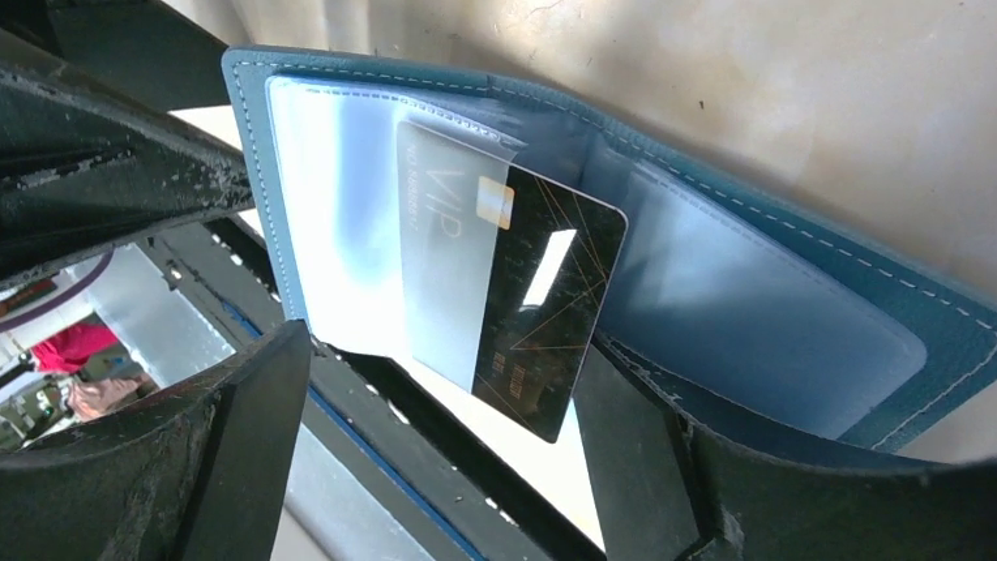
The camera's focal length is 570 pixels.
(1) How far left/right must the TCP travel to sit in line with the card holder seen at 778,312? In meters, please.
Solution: right: 0.061 meters
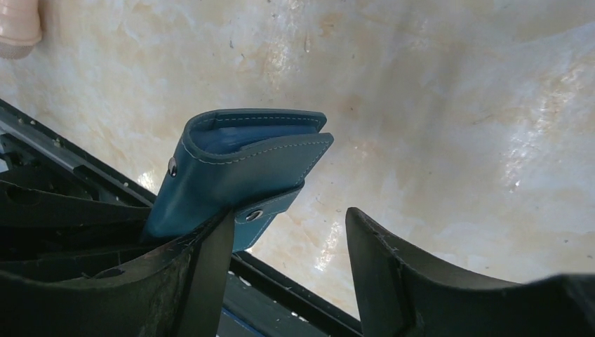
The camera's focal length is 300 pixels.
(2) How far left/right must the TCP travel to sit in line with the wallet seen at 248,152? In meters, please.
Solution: left: 0.013 meters
